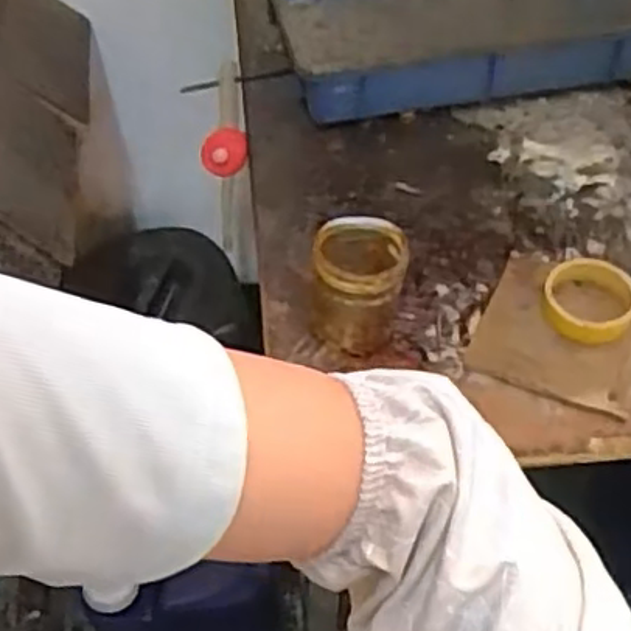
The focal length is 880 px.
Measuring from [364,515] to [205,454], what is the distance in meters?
0.077

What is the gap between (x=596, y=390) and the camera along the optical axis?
2.645 ft

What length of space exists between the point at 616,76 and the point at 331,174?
374mm

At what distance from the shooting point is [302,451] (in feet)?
0.964

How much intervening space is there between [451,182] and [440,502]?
29.60 inches

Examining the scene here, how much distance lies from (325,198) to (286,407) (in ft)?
2.317

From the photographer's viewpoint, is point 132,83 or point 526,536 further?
point 132,83

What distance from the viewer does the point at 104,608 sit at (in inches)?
44.08

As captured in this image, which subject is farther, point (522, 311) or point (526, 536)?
point (522, 311)

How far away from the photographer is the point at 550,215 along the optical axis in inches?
38.24

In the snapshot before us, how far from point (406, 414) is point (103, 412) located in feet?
0.413

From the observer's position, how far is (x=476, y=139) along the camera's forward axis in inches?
41.97

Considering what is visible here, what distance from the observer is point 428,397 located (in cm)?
31.9

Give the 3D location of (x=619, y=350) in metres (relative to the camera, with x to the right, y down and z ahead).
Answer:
(0.288, 0.034, 0.830)

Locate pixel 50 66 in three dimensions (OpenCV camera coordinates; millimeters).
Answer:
(-339, -315, 1166)

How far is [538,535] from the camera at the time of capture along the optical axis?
1.006ft

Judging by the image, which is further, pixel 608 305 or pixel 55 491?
pixel 608 305

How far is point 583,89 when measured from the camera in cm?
110.7

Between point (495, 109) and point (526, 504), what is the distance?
84.0cm

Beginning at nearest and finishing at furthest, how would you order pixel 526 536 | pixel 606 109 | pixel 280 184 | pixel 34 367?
pixel 34 367 → pixel 526 536 → pixel 280 184 → pixel 606 109

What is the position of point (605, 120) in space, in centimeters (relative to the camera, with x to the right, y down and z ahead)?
(35.1, -23.3, 109.3)

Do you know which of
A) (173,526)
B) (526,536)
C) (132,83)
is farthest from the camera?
(132,83)

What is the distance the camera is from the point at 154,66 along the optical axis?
1.361 metres
